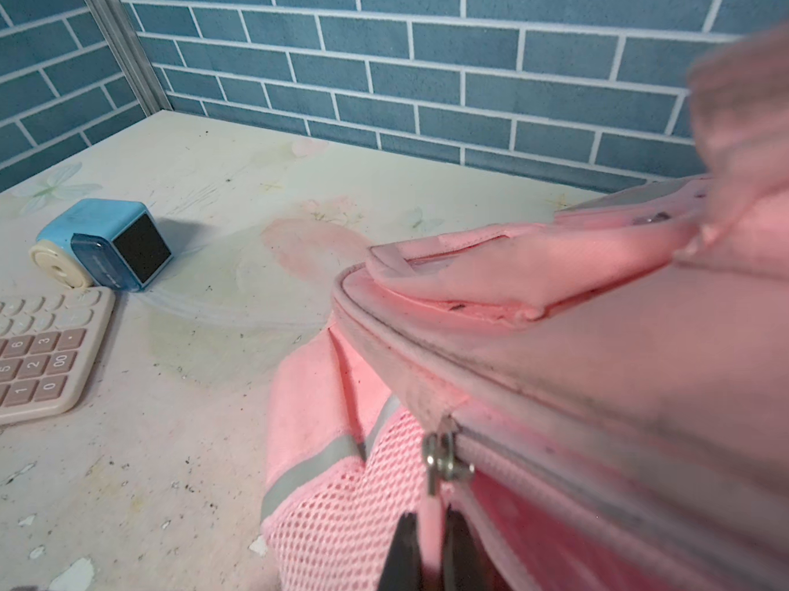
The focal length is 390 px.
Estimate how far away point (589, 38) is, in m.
0.362
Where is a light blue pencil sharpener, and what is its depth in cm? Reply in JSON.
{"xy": [101, 245], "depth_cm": 32.4}
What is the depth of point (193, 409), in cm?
27.9
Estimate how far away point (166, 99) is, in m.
0.664
